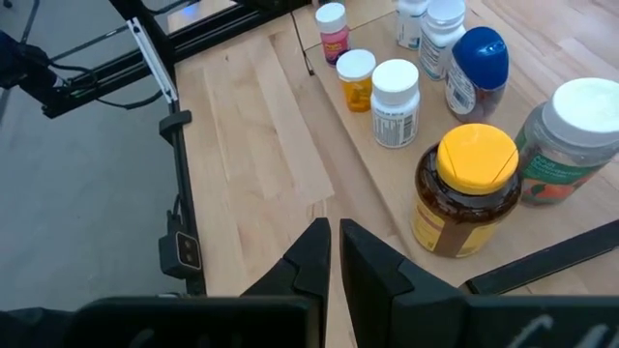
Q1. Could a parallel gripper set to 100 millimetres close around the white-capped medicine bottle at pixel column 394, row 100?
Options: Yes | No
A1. Yes

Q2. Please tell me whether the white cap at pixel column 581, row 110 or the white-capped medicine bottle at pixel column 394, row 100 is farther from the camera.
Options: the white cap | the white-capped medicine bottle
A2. the white-capped medicine bottle

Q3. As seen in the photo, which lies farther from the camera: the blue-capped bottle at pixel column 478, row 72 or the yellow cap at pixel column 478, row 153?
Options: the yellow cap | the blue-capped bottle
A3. the blue-capped bottle

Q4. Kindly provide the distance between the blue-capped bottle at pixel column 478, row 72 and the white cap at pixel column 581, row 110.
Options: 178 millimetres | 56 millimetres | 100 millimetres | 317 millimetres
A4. 100 millimetres

